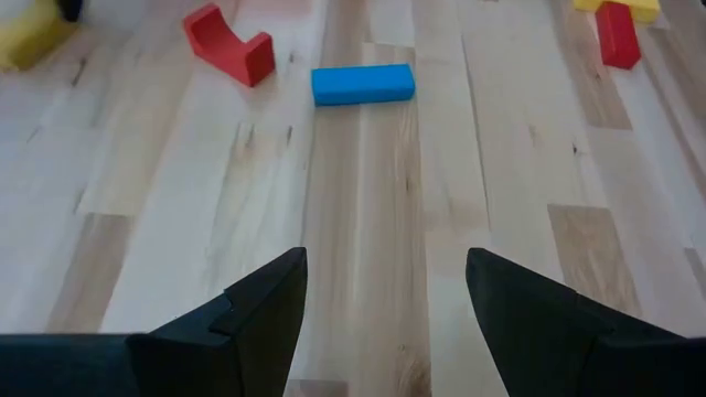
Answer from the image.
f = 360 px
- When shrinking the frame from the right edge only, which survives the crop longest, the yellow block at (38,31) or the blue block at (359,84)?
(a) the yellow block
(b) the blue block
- (a)
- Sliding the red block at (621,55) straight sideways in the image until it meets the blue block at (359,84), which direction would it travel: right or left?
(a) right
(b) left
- (b)
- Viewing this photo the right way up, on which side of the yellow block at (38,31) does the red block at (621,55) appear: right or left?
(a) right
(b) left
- (a)
